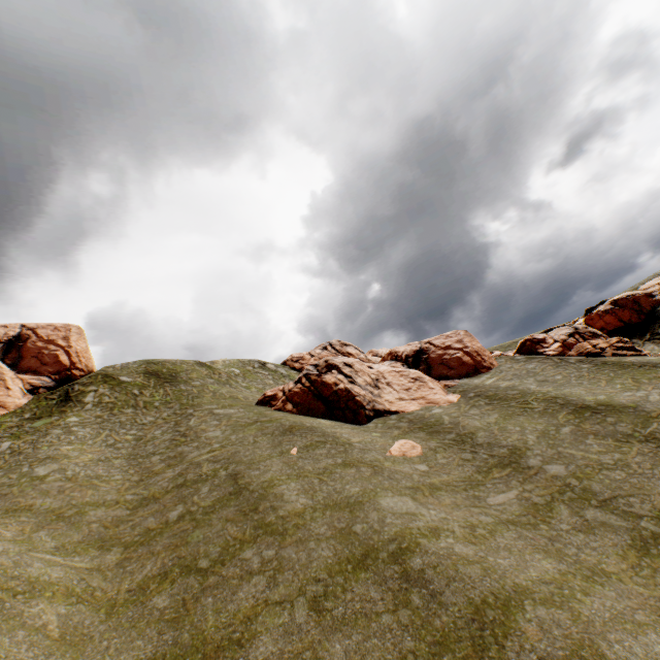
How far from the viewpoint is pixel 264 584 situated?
1141 centimetres

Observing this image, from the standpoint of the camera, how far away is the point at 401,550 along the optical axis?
1186 centimetres

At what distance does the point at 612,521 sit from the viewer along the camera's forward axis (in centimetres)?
1302

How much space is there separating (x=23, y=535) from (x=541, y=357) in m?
39.4

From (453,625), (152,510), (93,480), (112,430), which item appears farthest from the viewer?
(112,430)

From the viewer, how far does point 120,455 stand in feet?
78.3

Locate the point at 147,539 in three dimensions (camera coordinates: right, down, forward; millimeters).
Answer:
(-8075, 9311, 14641)

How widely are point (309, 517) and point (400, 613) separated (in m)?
5.34

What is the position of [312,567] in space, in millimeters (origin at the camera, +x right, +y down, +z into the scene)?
(-604, 8436, 11711)

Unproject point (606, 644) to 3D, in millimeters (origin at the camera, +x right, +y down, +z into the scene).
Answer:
(7040, 7984, 8391)

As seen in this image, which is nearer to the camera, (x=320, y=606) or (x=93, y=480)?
(x=320, y=606)

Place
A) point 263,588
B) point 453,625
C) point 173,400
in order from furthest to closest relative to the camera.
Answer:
1. point 173,400
2. point 263,588
3. point 453,625

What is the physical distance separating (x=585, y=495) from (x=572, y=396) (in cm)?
1102

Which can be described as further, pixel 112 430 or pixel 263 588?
pixel 112 430

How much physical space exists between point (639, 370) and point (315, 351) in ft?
137

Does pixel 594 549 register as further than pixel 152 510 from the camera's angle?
No

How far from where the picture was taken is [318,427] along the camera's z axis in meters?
24.9

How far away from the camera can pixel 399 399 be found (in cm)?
3003

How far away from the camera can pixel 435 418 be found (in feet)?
83.3

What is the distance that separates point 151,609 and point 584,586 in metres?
14.0

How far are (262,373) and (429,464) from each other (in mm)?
34074

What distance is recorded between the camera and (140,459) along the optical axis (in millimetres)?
23328

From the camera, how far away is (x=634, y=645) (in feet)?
27.4
